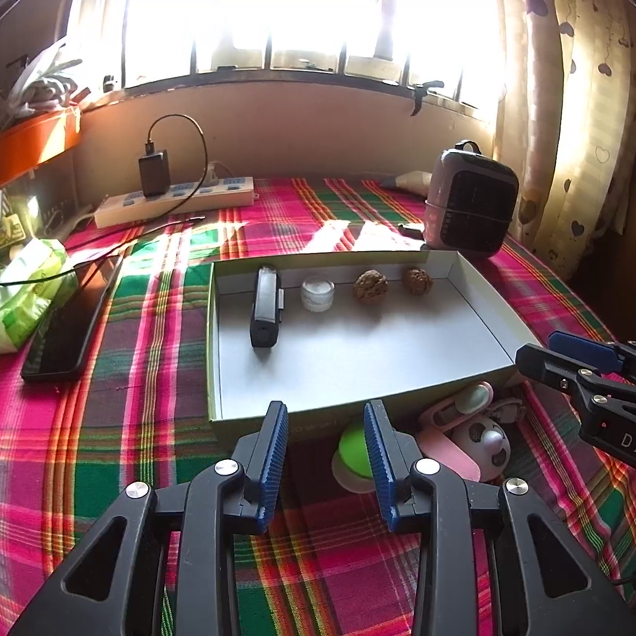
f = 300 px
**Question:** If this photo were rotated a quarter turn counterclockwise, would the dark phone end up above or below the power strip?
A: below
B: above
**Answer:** A

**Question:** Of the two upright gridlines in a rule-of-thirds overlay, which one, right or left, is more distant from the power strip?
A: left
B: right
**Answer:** B

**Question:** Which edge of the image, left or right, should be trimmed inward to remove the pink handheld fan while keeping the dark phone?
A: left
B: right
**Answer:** B

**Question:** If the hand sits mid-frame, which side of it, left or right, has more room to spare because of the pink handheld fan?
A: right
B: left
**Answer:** B

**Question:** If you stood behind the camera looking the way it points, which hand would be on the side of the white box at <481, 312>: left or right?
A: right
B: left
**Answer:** A

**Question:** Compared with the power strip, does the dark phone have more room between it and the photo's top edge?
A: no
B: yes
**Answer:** B

